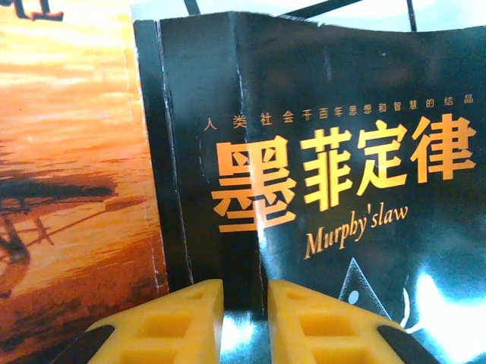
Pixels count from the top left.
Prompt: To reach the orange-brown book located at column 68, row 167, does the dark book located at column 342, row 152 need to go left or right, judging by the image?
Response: Left

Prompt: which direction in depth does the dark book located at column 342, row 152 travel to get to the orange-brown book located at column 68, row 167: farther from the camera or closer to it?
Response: Closer

